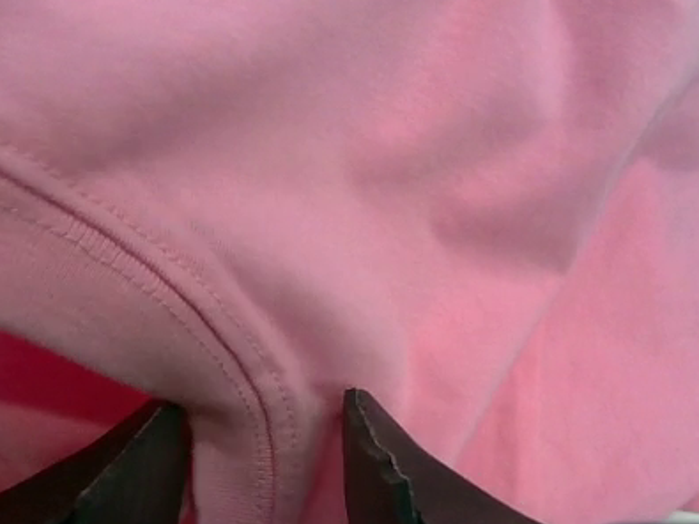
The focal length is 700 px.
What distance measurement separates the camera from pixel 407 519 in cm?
7.9

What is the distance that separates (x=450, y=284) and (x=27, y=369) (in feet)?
0.297

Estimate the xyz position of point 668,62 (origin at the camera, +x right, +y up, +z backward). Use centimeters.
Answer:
(7.0, 4.4, -16.3)

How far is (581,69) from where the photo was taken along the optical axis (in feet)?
0.531

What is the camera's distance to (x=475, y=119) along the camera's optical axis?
152 mm

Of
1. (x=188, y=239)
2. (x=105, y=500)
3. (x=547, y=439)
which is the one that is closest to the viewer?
(x=105, y=500)

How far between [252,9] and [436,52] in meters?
0.046

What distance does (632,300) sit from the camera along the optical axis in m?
0.202

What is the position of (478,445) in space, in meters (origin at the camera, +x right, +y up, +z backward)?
(0.033, -0.048, -0.180)

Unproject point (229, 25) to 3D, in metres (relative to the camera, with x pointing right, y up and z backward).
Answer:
(-0.019, 0.037, -0.111)

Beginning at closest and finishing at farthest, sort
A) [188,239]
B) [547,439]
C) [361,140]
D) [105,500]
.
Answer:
1. [105,500]
2. [188,239]
3. [361,140]
4. [547,439]

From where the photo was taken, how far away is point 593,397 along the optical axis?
0.193 meters

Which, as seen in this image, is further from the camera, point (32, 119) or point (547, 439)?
point (547, 439)

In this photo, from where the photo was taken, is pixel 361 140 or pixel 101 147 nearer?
pixel 101 147

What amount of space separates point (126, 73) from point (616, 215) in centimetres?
14.7

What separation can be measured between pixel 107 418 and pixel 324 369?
0.044m

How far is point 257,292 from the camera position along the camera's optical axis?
0.118 meters

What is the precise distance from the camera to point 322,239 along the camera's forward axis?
0.131 m

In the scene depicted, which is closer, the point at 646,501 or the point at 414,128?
the point at 414,128

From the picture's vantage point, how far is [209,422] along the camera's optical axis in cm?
12.2

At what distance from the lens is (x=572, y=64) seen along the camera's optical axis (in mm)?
162

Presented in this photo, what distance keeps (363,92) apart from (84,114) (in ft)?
0.191
